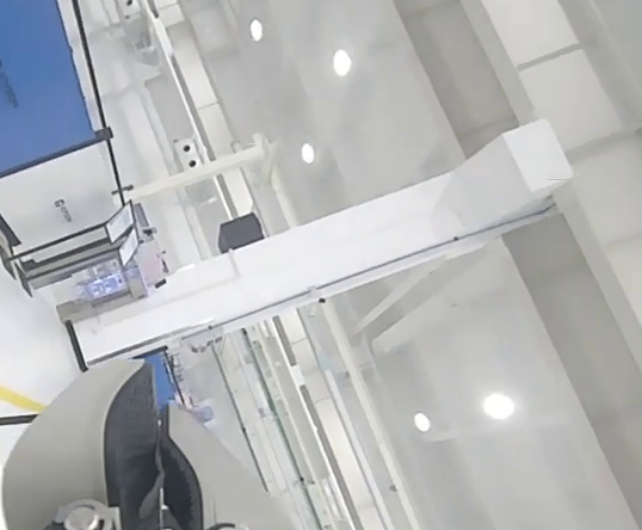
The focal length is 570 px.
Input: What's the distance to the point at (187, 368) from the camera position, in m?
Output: 5.19 meters
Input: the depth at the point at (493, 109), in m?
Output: 3.54 meters
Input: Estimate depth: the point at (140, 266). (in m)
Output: 3.87 meters
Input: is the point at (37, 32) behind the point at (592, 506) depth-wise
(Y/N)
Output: N
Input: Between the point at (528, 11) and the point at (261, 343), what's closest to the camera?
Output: the point at (528, 11)
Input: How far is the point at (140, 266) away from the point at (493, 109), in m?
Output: 2.26 meters
